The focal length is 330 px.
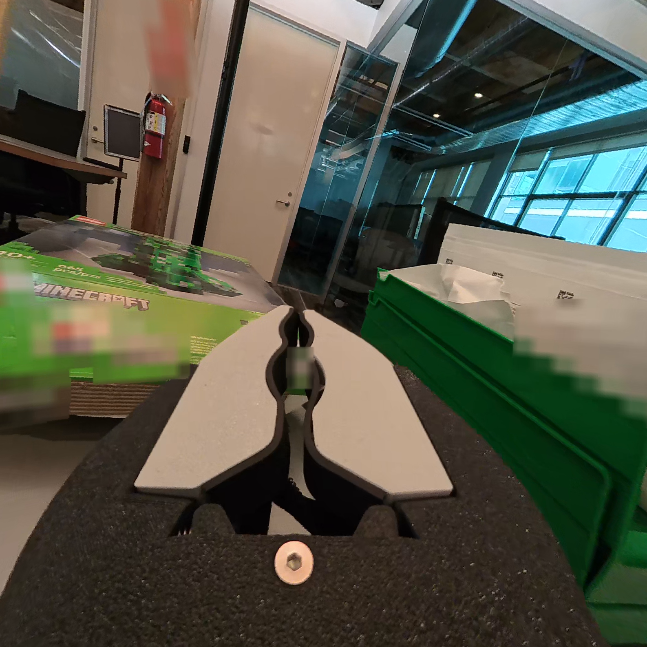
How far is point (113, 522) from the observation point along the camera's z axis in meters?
0.053

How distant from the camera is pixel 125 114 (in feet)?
7.548

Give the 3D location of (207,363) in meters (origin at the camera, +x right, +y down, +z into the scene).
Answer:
(-0.034, 0.012, 0.092)

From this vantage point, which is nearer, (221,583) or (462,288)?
(221,583)

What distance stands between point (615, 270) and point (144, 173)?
2476 millimetres

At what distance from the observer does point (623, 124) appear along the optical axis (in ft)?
12.495

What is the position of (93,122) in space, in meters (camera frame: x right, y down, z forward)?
(-2.216, -1.905, 3.031)

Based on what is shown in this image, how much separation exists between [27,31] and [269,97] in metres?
2.169

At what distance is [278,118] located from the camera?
331.5cm

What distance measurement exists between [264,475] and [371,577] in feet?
0.094

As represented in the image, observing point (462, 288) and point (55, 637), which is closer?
point (55, 637)

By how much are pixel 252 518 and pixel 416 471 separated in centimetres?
13.3

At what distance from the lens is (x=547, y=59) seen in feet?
11.899

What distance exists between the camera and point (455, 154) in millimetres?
5299

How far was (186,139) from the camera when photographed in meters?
3.144

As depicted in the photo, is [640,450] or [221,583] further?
[640,450]

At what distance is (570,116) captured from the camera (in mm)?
3982

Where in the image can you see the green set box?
[96, 317]
